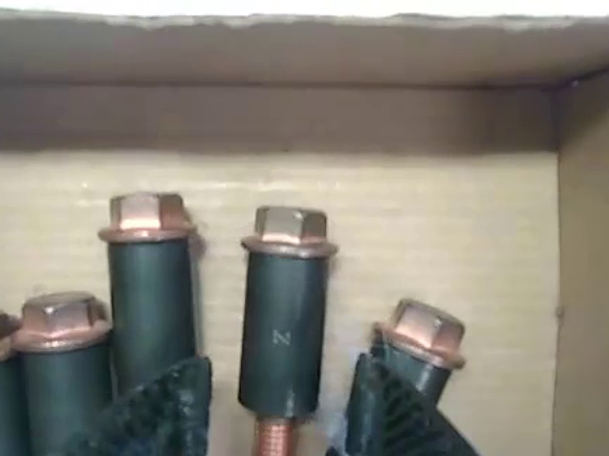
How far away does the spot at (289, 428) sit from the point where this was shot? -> 14 cm.
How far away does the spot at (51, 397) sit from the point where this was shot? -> 13 cm.
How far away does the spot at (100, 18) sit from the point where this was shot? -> 10 cm.
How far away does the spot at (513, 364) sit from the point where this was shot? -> 15 cm.
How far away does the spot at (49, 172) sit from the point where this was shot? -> 14 cm.
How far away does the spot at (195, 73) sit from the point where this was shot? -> 13 cm.
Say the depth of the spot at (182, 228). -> 13 cm.
